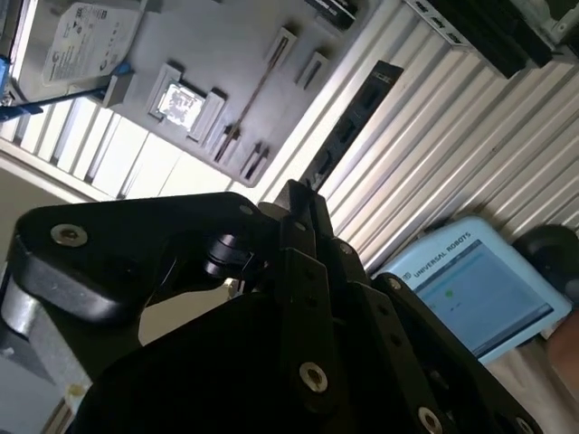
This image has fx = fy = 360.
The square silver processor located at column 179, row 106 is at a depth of 14 inches.
